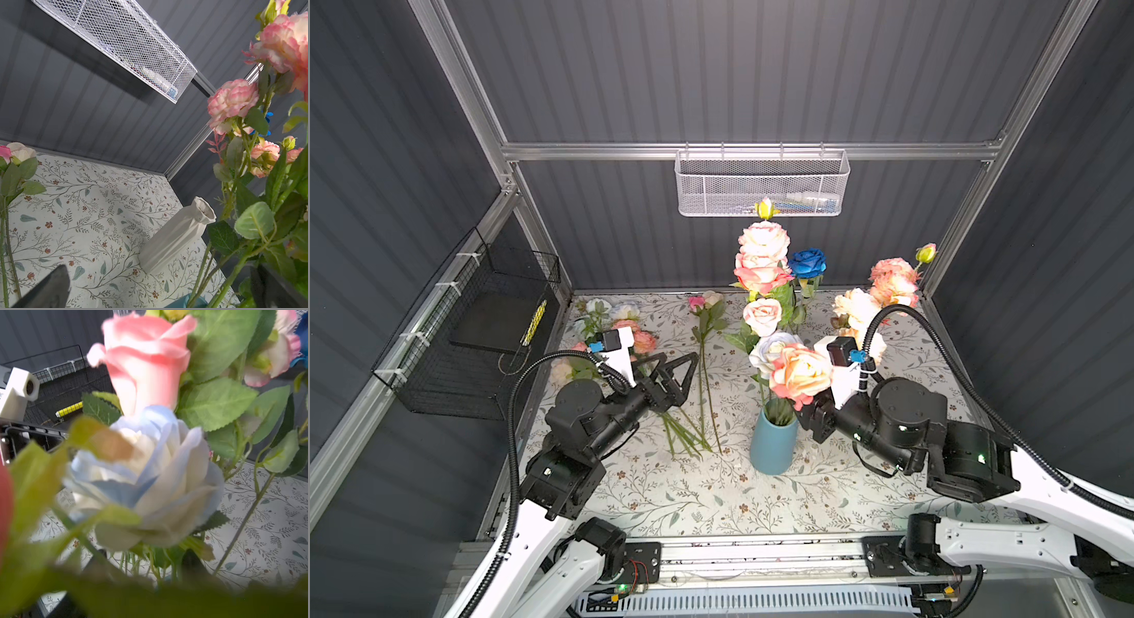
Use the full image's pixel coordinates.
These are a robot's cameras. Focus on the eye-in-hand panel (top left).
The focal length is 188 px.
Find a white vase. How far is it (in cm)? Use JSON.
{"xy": [178, 235], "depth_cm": 45.6}
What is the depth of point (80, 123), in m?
0.621
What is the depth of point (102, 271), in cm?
44.4
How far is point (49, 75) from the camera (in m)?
0.487
